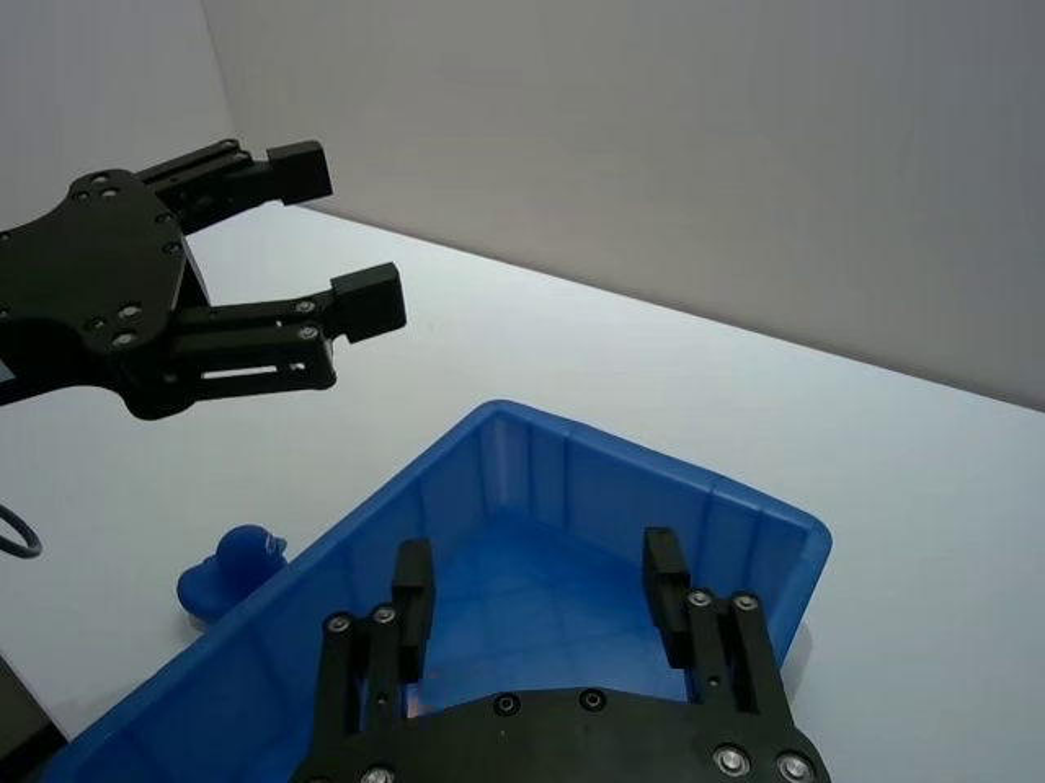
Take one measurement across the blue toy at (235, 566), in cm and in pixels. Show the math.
Real size ≈ 5.4 cm
Opposite edges: (185, 607), (273, 535)
Apparent size = √((273 - 185)² + (607 - 535)²) = 114 px
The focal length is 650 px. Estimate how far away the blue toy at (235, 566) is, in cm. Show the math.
Depth = focal length · real size / apparent size = 650 · 5.4 / 114 = 30.8 cm
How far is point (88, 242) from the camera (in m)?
0.175
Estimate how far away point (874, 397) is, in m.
0.452
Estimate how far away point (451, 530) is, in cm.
33.6
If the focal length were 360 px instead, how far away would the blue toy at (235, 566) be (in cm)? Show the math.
Depth = focal length · real size / apparent size = 360 · 5.4 / 114 = 17.1 cm
